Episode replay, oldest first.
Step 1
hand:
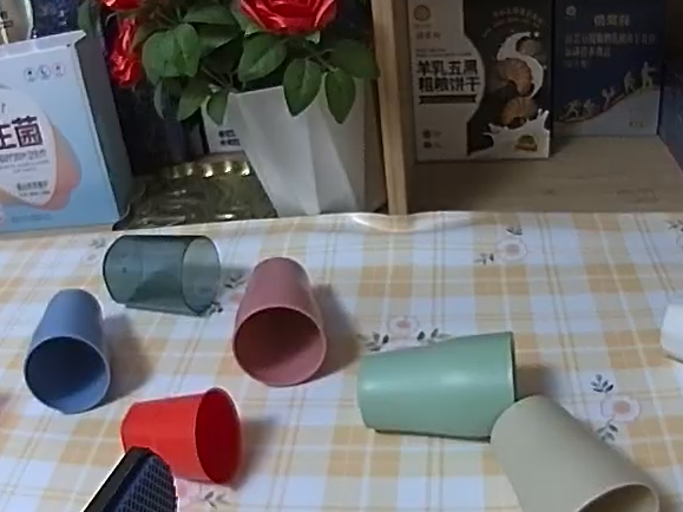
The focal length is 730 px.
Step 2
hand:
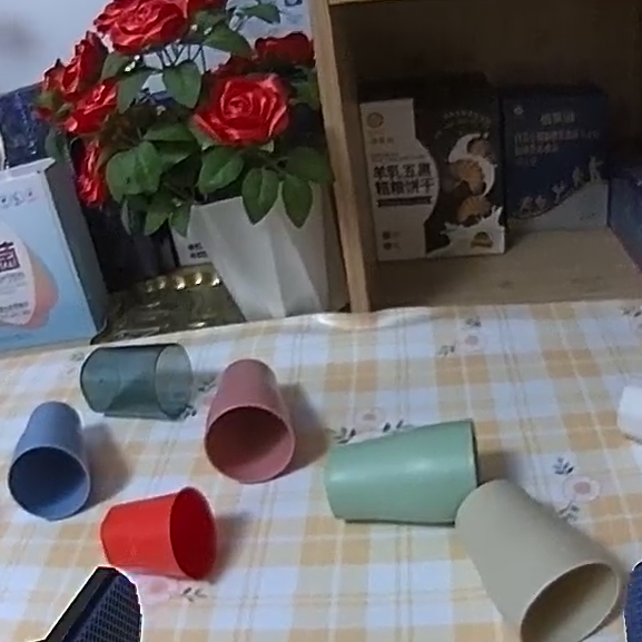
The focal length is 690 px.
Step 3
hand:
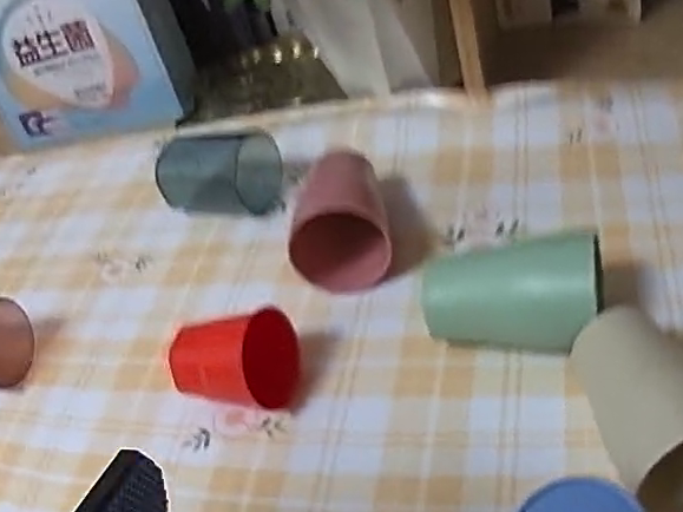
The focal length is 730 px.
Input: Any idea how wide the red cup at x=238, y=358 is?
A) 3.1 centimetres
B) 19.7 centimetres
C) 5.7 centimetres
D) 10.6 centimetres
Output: C)
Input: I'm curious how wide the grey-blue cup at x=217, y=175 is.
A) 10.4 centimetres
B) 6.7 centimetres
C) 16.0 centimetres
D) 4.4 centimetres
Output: B)
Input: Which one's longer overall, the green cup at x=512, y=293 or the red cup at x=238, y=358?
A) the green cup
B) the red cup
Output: A)
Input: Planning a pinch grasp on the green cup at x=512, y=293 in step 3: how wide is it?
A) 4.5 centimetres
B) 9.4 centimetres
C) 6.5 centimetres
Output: C)
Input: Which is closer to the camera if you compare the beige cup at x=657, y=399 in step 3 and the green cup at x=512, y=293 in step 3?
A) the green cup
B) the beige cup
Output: B)
